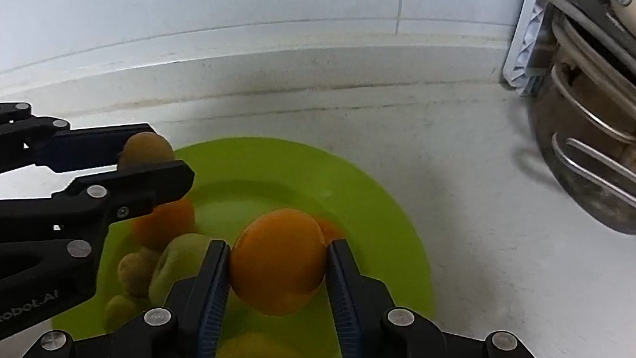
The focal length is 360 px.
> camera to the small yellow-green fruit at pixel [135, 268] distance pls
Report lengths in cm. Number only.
17.7
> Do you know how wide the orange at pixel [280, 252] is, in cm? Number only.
3.0
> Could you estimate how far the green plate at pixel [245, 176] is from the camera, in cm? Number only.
24.1
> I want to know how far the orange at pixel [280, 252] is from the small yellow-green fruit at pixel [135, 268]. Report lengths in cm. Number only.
10.9
